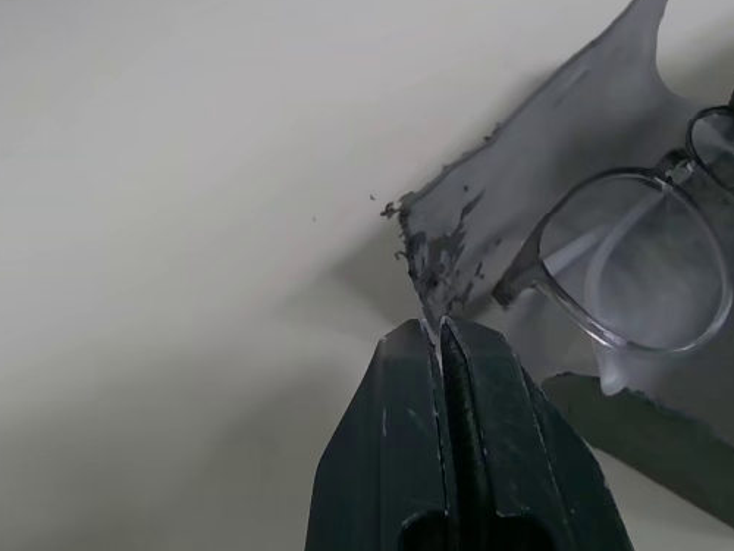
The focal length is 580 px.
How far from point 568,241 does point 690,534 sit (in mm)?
71

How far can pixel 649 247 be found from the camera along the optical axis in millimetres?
144

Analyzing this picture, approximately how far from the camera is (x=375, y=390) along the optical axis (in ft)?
0.24

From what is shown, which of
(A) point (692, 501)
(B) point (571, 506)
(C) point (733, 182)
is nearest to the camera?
(B) point (571, 506)

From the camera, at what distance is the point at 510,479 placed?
6.1 centimetres

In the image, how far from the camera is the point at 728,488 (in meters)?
0.12

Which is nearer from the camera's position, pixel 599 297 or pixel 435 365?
pixel 435 365

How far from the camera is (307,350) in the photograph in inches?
5.87

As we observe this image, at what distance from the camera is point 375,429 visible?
0.220ft

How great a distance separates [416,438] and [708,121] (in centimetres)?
15.3

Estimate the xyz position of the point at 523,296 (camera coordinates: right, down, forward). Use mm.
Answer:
(38, 5, 139)

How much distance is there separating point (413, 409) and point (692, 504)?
3.73 inches

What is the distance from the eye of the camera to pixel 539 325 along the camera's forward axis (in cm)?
13.6

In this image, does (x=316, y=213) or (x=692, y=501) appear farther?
(x=316, y=213)

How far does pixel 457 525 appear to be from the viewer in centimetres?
6.1

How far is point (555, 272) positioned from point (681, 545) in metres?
0.06

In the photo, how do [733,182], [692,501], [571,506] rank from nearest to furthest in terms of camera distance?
[571,506], [692,501], [733,182]

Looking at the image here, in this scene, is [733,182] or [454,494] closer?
[454,494]

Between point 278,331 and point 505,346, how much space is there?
8.6cm

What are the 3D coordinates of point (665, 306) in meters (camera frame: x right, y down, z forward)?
(0.070, 0.007, 0.133)

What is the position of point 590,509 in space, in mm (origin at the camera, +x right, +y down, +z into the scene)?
(24, 25, 60)

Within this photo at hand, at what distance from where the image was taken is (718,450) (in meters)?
0.11
